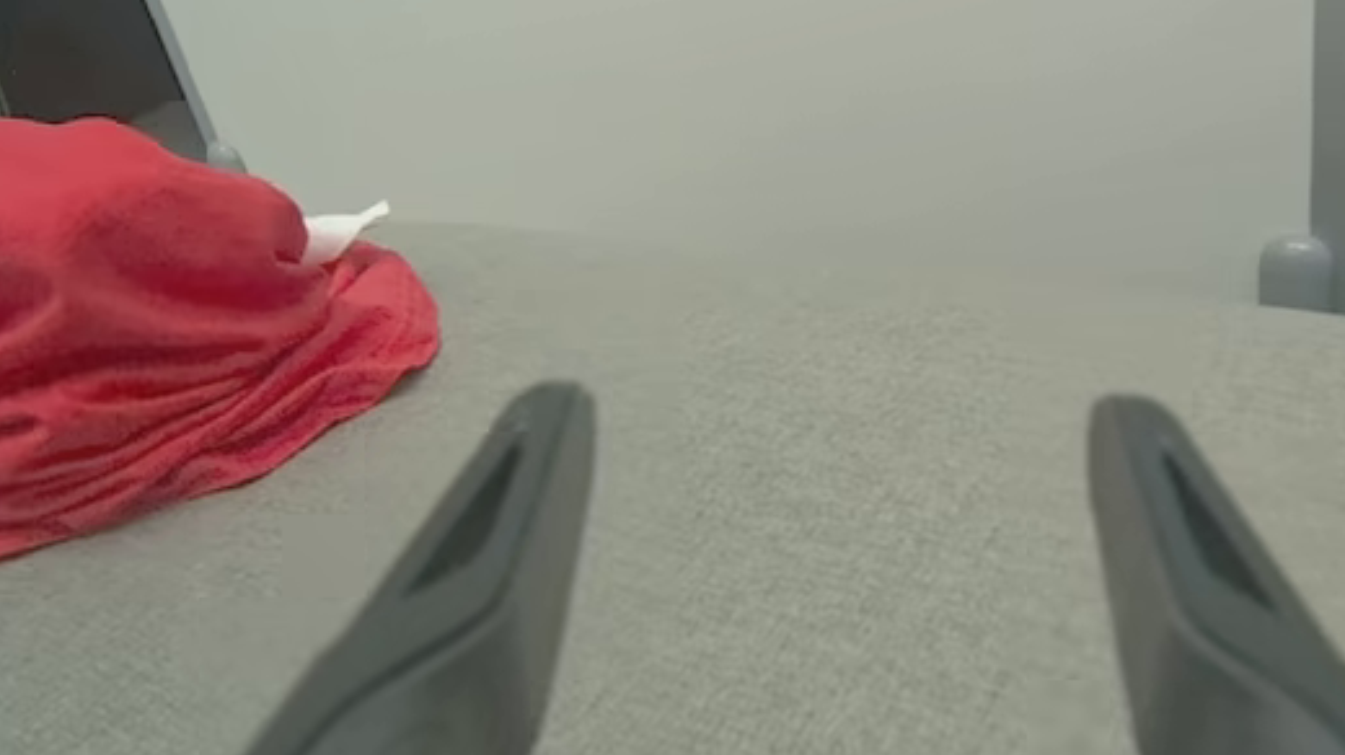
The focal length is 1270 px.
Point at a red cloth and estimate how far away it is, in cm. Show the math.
Location: (130, 347)
Edge pixels: (156, 143), (156, 508)
Size in the image = 508 − 143 = 365 px
Real size ≈ 10.6 cm
Depth = focal length × real size / size in the image = 1270 × 10.6 / 365 = 36.9 cm
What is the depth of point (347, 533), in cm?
34.4
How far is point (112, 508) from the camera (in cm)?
36.2
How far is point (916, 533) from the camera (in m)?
0.30
